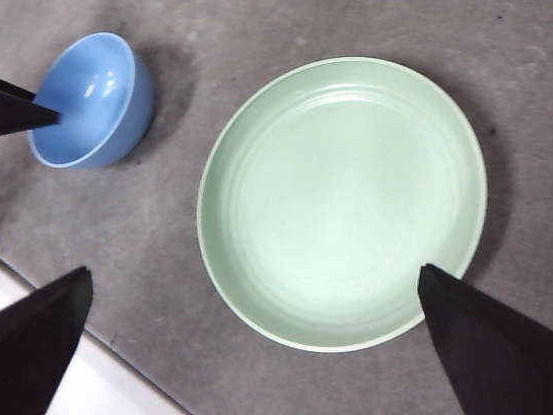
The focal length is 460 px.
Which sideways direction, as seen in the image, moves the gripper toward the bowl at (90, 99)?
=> Left.
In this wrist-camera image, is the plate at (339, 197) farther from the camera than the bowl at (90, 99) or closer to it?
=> Closer.
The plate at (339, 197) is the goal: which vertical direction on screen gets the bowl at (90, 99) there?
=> Down.
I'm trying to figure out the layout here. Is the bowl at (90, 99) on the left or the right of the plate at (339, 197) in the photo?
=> Left.
